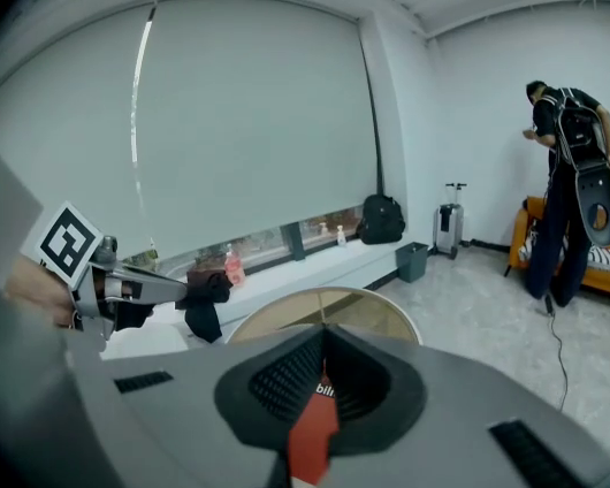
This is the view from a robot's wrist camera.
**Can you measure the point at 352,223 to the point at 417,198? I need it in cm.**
63.9 centimetres.

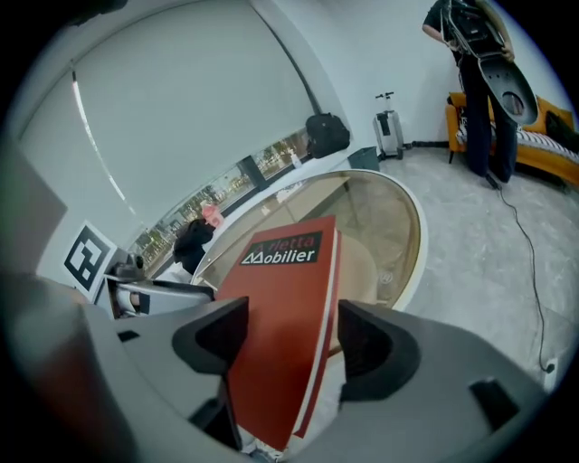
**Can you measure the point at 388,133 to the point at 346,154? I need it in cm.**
72.0 centimetres.

